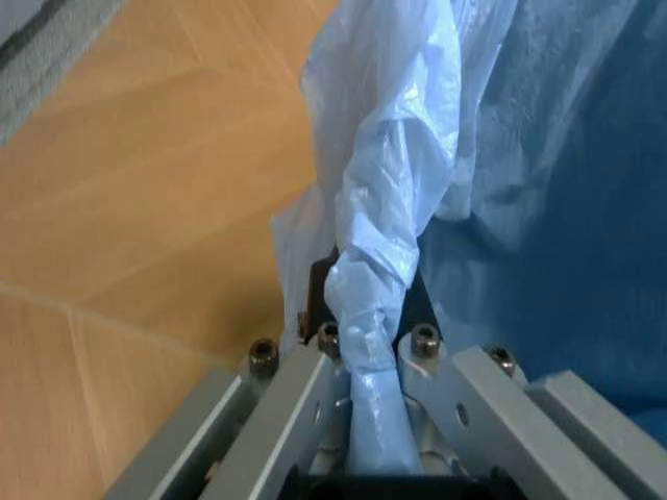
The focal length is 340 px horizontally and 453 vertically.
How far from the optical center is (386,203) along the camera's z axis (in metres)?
0.105

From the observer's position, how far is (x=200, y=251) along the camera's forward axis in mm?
480

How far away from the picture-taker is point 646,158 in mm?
162

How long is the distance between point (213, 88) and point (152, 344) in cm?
38.2

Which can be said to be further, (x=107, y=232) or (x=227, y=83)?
(x=227, y=83)

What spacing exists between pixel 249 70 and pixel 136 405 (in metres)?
0.495

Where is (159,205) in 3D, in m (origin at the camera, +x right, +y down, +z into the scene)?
(-0.259, -0.053, 0.504)

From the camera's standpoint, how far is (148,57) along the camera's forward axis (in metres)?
0.639

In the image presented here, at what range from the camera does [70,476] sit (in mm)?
342

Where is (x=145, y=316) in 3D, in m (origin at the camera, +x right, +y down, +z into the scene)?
(-0.239, 0.062, 0.428)

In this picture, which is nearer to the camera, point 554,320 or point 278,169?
point 554,320

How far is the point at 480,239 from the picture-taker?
220mm

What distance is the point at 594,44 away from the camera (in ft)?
0.518

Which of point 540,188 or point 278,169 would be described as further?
point 278,169

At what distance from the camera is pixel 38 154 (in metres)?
0.510

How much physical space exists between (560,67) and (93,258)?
0.528 meters

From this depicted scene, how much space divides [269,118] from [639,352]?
56.1 cm

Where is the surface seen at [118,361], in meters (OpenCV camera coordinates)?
(-0.255, 0.099, 0.398)

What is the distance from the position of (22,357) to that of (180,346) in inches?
6.85

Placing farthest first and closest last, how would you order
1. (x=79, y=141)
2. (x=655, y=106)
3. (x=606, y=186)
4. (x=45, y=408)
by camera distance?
(x=79, y=141)
(x=45, y=408)
(x=606, y=186)
(x=655, y=106)

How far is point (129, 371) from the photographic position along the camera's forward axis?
1.296 ft

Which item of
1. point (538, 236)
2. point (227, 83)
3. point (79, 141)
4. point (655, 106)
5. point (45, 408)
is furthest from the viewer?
point (227, 83)

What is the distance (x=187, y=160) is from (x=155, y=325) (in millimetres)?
219
